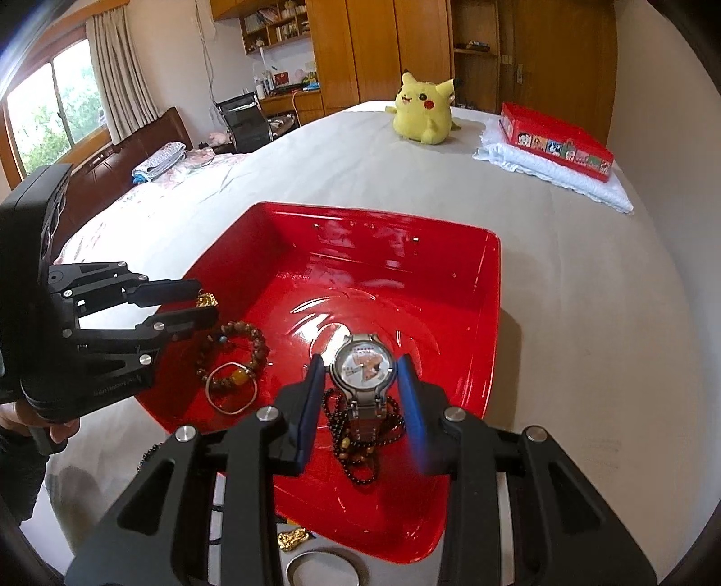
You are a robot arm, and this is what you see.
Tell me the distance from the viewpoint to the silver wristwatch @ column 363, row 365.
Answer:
12.0cm
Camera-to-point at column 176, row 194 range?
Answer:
138.7cm
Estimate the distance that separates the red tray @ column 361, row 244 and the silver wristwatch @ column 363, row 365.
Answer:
16.6cm
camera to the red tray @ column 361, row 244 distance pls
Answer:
26.4cm
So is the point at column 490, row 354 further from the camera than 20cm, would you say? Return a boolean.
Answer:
false
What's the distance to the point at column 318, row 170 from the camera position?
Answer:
46.2cm
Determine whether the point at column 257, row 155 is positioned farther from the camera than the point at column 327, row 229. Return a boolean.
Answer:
true
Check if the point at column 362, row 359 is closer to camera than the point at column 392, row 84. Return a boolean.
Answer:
true
